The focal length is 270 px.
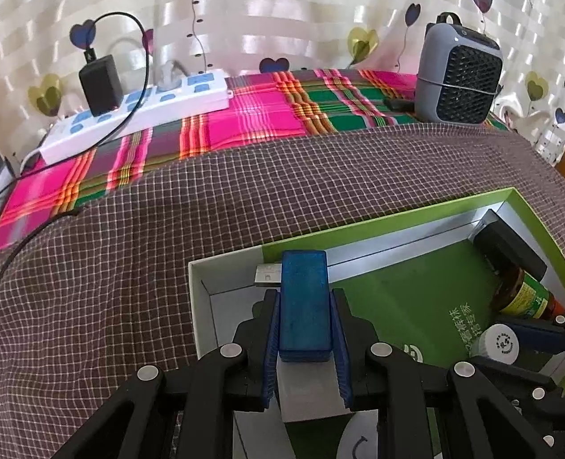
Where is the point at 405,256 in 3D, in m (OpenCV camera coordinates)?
(0.079, 0.017, 0.163)

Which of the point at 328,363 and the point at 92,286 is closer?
the point at 328,363

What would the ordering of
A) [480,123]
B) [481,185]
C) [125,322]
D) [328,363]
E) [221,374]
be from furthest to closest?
1. [480,123]
2. [481,185]
3. [125,322]
4. [328,363]
5. [221,374]

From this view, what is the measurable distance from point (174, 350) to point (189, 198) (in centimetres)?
11.0

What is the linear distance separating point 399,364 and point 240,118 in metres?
0.268

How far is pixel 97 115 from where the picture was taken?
25.2 centimetres

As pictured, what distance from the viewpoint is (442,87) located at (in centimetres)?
22.8

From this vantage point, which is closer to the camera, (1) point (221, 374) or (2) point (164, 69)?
(1) point (221, 374)

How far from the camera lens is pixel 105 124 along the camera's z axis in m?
0.247

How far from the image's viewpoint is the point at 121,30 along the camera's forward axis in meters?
0.246

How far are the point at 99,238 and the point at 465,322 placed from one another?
25.0 cm

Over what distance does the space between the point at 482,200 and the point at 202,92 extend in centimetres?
28.9

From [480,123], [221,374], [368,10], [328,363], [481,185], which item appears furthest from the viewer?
[368,10]

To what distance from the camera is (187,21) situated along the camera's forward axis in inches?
10.27

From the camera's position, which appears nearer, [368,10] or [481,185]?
[481,185]

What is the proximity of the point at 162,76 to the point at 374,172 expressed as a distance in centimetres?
27.3

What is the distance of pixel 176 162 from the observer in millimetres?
208

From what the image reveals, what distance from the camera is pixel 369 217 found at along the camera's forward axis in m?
0.187

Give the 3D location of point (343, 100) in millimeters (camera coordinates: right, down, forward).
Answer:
(72, -159, 304)

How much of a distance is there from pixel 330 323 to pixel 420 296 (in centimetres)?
7.5

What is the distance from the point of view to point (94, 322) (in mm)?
135

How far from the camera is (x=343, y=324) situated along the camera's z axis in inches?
3.56

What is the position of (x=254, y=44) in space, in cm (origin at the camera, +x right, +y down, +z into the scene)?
(-4.4, -25.7, 31.7)
